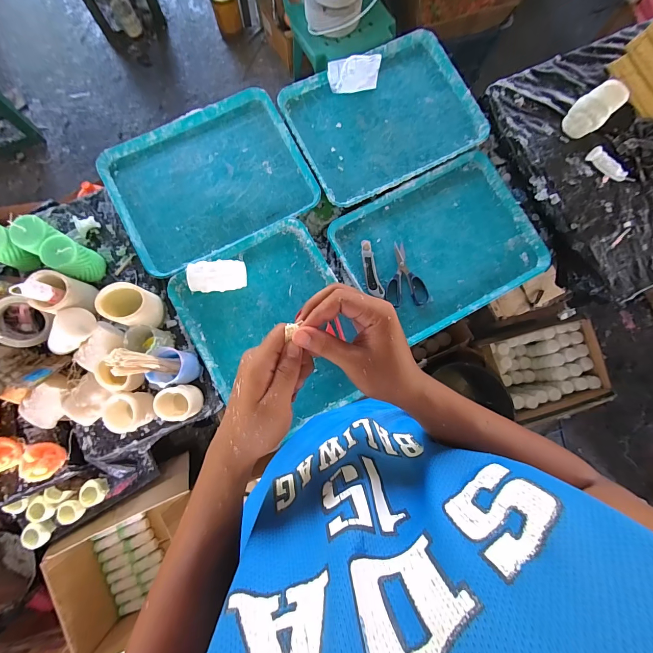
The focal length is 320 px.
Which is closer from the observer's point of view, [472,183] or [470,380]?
[472,183]

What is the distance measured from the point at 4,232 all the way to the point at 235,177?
1.566ft

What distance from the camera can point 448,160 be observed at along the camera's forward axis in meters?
0.774

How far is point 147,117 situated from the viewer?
155.0 cm

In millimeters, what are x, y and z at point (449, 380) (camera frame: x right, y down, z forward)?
(501, 220, 1322)

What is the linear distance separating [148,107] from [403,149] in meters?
1.431

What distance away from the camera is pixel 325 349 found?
0.295 metres

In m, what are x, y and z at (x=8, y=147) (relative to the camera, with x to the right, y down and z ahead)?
(-1.454, -0.819, 1.484)

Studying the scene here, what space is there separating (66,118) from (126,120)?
29.0 centimetres

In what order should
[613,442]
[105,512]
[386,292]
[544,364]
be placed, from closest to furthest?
[386,292], [105,512], [544,364], [613,442]

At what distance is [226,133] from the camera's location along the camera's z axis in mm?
792

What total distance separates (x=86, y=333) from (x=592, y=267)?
1094 mm

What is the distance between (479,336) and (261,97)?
45.97 inches

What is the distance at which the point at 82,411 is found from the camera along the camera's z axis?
2.116 ft

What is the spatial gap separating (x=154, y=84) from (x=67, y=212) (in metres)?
1.250

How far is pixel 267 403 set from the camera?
0.283 m

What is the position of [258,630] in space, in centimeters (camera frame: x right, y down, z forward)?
(-4.6, 20.9, 22.2)

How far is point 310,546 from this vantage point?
0.265m

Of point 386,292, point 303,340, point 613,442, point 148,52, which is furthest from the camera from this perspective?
point 148,52

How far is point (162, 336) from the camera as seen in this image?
0.669m

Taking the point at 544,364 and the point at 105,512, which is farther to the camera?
the point at 544,364

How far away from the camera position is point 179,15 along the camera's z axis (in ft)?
5.314

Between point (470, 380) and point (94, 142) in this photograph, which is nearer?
point (470, 380)
